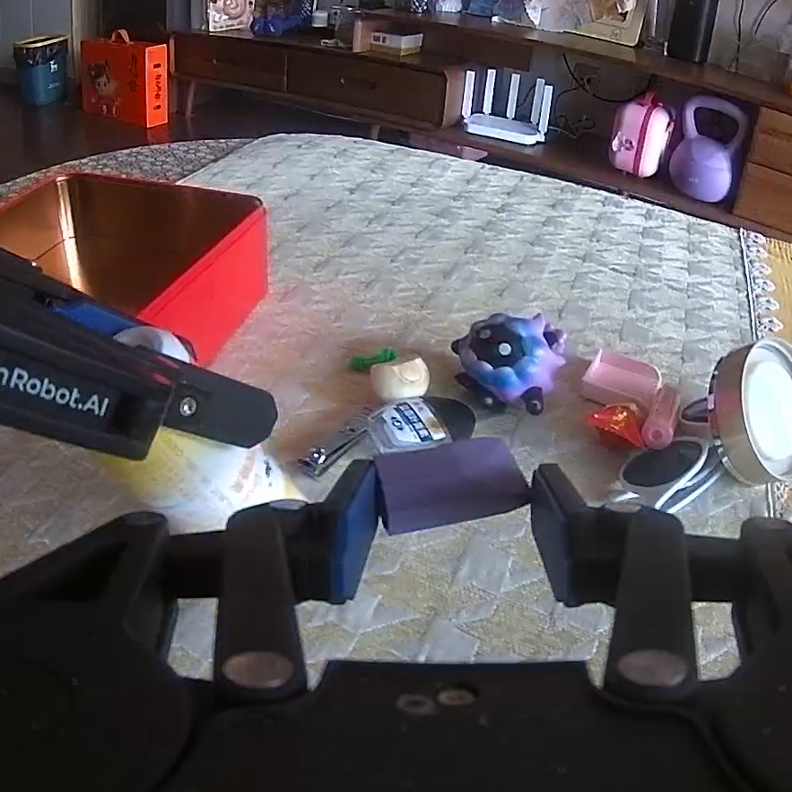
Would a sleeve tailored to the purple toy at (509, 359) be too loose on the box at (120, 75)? No.
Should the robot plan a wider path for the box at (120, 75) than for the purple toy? Yes.
